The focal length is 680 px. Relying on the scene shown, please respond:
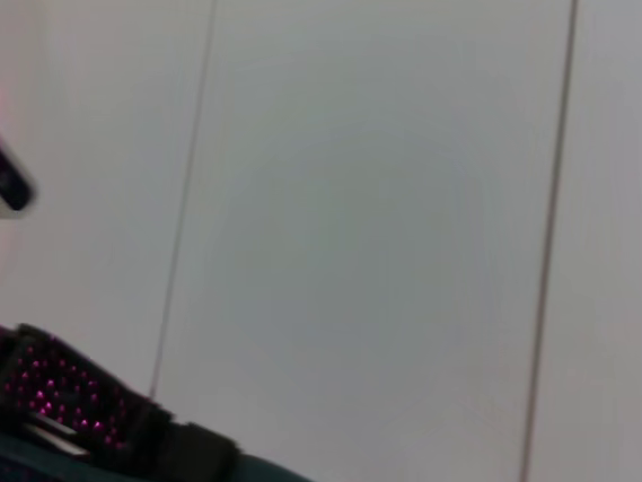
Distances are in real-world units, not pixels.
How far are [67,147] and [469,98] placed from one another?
0.48 m

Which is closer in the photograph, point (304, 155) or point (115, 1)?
point (304, 155)

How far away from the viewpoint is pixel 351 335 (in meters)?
0.48

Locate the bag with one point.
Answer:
(14,470)

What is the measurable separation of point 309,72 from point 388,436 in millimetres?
277

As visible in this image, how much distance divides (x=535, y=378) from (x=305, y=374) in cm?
17.2

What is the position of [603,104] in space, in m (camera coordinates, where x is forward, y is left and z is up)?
(0.389, -0.159, 0.077)

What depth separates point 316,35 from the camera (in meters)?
0.53

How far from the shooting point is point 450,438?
0.42 m

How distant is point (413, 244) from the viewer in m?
0.45

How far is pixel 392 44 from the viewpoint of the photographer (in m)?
0.49

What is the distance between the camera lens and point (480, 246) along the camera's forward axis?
42.4 centimetres

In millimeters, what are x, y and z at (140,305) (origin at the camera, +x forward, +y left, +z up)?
(632, 167, -60)

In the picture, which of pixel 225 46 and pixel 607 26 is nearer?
pixel 607 26

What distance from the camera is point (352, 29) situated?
20.12 inches

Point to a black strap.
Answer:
(81,408)

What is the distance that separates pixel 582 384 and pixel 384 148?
7.90 inches

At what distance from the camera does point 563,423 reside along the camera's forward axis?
38.2cm
